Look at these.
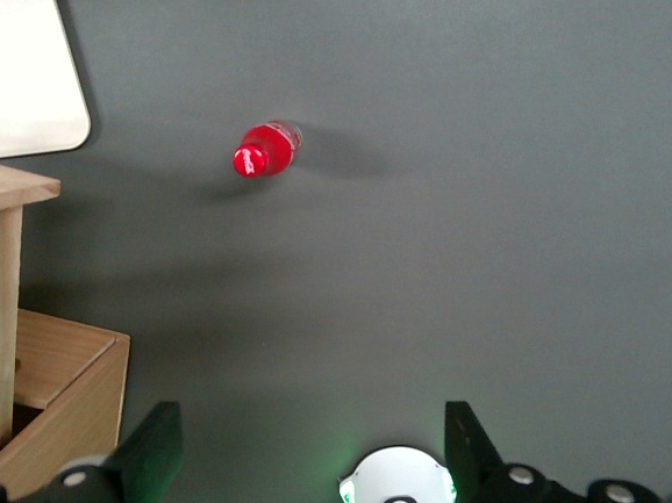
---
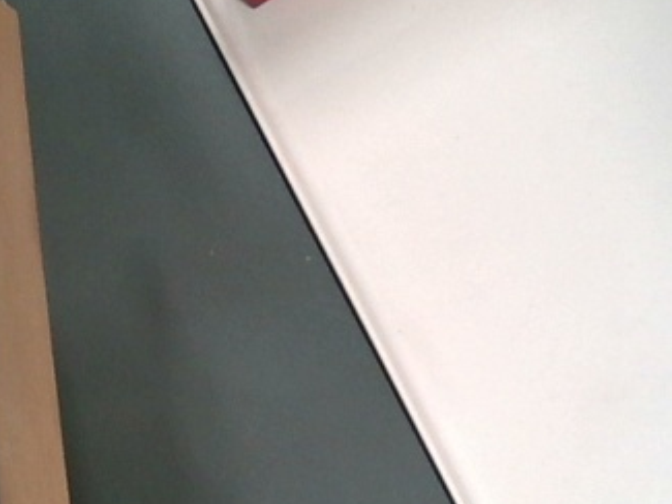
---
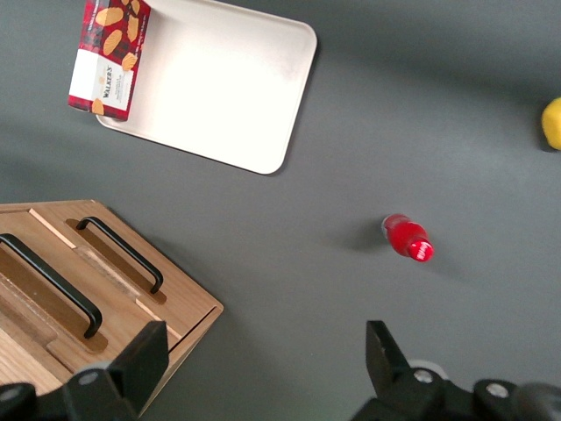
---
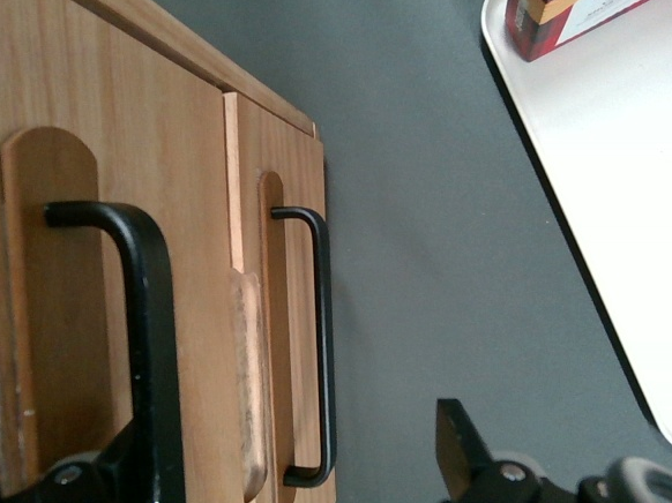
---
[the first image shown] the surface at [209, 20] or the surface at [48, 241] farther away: The surface at [48, 241]
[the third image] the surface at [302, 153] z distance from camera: 0.609 m
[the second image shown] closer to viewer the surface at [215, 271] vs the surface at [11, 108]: The surface at [11, 108]
